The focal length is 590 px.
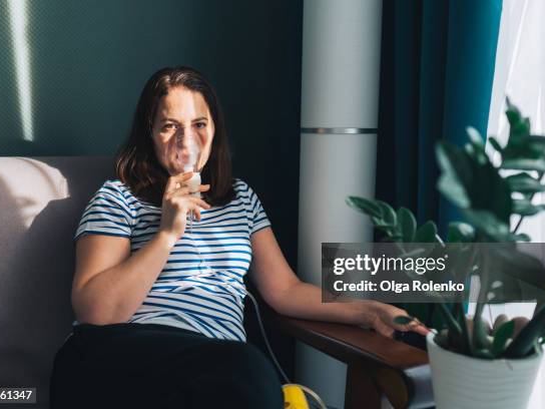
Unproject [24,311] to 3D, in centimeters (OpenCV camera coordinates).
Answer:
(-58, 25, 138)

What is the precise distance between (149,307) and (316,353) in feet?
1.81

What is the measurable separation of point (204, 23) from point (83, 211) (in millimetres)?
736

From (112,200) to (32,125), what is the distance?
0.43 m

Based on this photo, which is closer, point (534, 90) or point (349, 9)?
point (534, 90)

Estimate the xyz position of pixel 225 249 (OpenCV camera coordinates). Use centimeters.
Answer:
(-12, 11, 148)

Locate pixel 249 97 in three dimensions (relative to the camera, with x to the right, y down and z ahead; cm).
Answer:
(-7, -35, 195)

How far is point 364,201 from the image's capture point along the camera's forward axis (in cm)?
83

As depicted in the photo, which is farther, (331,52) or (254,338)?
(254,338)

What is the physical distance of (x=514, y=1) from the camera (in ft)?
4.33

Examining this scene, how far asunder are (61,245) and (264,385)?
2.16 feet

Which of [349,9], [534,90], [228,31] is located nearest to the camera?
[534,90]

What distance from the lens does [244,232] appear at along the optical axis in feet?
5.08

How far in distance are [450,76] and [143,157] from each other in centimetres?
78

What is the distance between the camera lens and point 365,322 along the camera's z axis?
4.41ft

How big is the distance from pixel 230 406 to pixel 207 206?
0.53 metres

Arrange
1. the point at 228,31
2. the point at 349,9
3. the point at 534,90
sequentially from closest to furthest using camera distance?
the point at 534,90 < the point at 349,9 < the point at 228,31

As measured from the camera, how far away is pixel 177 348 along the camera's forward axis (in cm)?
113

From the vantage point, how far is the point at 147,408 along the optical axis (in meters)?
1.07

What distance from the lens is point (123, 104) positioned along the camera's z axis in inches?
69.3

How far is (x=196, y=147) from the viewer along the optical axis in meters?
1.38

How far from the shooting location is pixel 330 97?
1.56 meters

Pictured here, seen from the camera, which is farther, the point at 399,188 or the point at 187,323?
the point at 399,188
